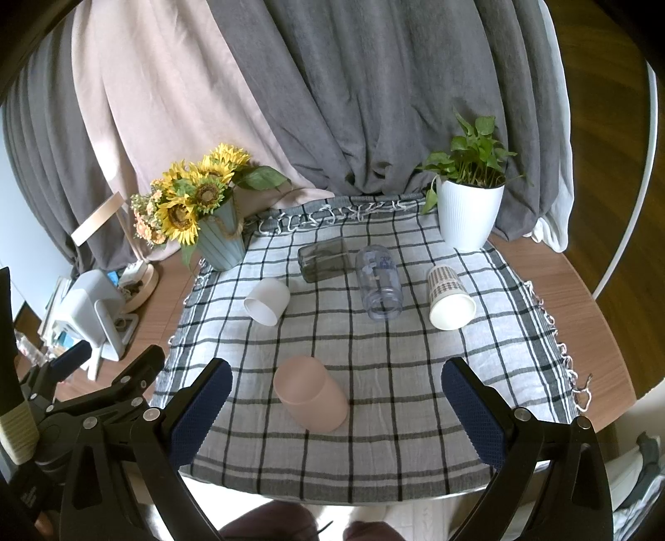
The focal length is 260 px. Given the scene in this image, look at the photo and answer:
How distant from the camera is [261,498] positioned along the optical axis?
0.785ft

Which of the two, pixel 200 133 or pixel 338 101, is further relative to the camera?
pixel 200 133

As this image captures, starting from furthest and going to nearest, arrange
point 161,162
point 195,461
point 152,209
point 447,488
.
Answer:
point 161,162, point 152,209, point 195,461, point 447,488

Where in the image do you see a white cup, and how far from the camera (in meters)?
(267, 300), 0.405 meters

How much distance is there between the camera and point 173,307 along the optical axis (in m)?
0.531

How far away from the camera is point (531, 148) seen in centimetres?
33.6

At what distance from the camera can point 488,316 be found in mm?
372

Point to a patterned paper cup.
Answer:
(449, 298)

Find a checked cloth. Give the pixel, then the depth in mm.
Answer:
(374, 366), 356 mm

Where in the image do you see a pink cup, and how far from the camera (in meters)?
(311,393), 0.238 meters

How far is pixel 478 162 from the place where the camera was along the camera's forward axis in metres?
0.390

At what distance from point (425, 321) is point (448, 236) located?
21.3cm

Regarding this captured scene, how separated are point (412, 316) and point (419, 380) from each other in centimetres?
11.3

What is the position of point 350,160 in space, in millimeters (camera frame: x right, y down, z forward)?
(34, -295, 555)

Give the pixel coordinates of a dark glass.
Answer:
[325, 258]

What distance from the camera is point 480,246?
19.03 inches

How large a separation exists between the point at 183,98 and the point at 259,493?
30.44 inches

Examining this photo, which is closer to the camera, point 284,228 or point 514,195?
point 514,195

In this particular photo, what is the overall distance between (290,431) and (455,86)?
669 millimetres

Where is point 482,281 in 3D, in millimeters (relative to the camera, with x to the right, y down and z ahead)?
(275, -9, 425)

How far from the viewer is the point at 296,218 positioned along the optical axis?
0.639 m

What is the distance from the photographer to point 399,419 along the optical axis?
0.965 ft

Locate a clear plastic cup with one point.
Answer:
[379, 287]
